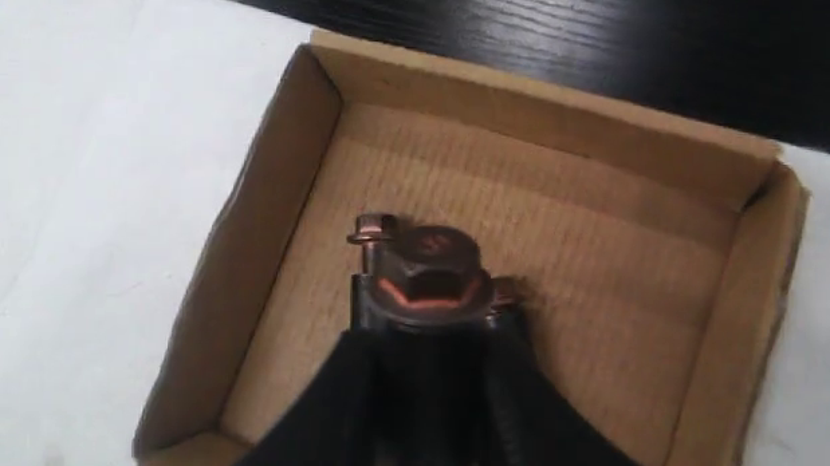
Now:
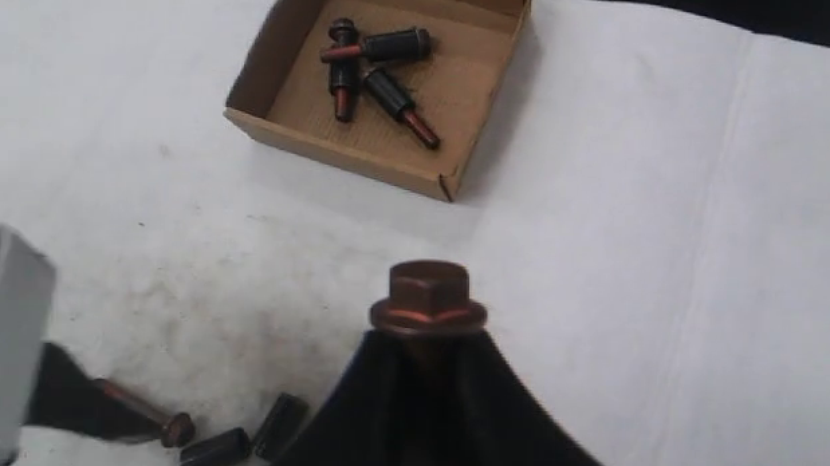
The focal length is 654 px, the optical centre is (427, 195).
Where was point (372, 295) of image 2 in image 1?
out of view
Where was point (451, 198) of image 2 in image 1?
out of view
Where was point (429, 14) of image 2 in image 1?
[535, 188]
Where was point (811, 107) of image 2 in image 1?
out of view
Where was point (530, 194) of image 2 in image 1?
out of view
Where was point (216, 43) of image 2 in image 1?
[140, 230]
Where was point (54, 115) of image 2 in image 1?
out of view
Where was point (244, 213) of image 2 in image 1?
out of view
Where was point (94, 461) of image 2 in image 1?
out of view
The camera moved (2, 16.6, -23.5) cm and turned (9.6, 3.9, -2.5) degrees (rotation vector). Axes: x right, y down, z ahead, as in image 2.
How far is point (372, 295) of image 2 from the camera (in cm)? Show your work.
In image 1: out of view, so can't triangulate
Estimated depth: about 39.7 cm
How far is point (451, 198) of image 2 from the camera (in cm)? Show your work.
In image 1: out of view, so can't triangulate
Estimated depth: about 40.4 cm
